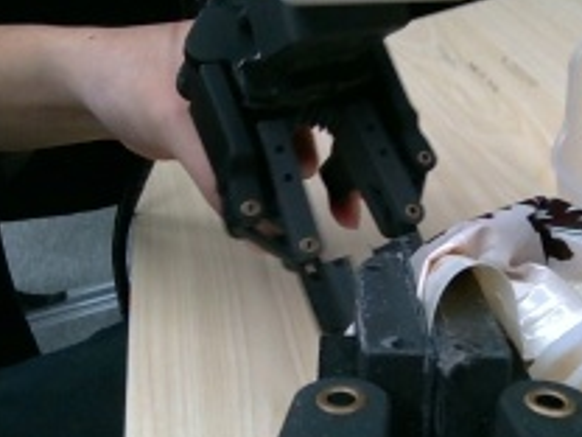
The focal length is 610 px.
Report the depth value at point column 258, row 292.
Point column 258, row 292 appears at a camera distance of 32.4 cm.
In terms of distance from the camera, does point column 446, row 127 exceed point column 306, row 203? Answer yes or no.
yes
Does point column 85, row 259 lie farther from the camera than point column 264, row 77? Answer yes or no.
yes
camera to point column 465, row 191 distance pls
From the lens, point column 465, row 191 is about 34.5 cm away.
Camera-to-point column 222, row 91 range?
Measured from the camera, point column 222, row 91 is 20.6 cm away.
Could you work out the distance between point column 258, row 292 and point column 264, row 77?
The actual distance between point column 258, row 292 and point column 264, row 77 is close to 14.9 cm.
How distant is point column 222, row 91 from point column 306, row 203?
The Euclidean distance from point column 306, row 203 to point column 222, row 91 measures 4.6 cm.
